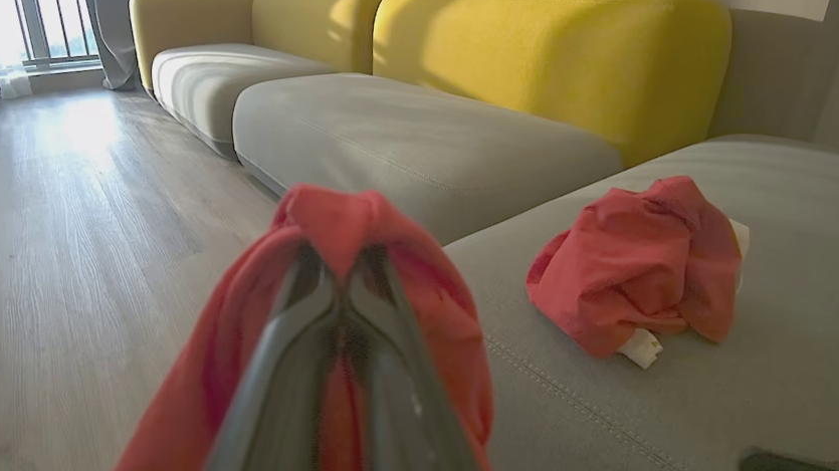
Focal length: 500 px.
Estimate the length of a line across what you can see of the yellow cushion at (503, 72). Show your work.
Actual size ≈ 110.3 cm
Opposite edges: (374, 69), (722, 78)
Size in the image = √((722 − 374)² + (78 − 69)²) = 348 px
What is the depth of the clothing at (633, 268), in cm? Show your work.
Actual size ≈ 12.7 cm
Opposite edges: (623, 190), (641, 327)
Size in the image = √((641 − 623)² + (327 − 190)²) = 138 px
Depth = focal length × actual size ÷ size in the image = 500 × 12.7 ÷ 138 = 46.0 cm
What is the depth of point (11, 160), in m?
2.061
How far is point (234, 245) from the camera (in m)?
1.364
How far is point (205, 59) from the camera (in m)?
2.192
